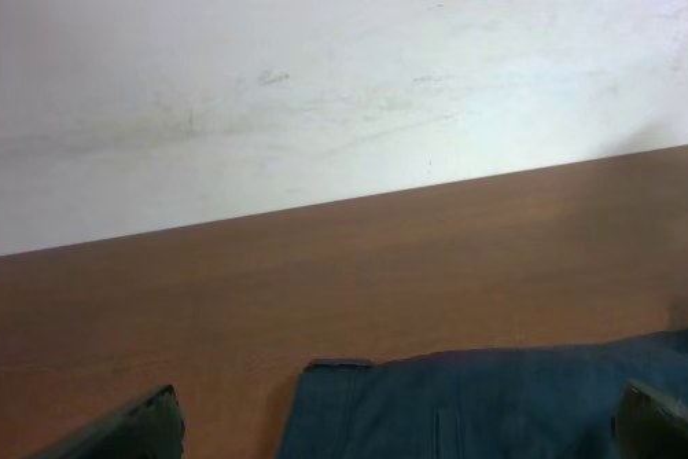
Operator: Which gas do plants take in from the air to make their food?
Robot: Carbon dioxide.
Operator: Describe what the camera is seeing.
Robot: A brown wooden surface runs across the view, with a scuffed white area beyond it. A dark blue piece of fabric lies at the bottom, and dark gripper tips show in the lower corners.
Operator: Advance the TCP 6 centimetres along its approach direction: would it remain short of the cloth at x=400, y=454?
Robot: Yes.
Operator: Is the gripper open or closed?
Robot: The gripper is open, with its tips spread wide apart.
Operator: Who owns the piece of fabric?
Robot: The photo can't tell me that.
